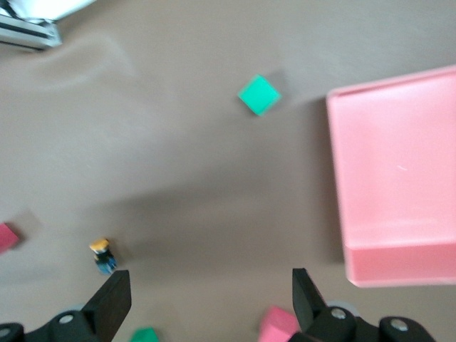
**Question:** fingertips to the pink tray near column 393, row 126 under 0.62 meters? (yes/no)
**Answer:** Yes.

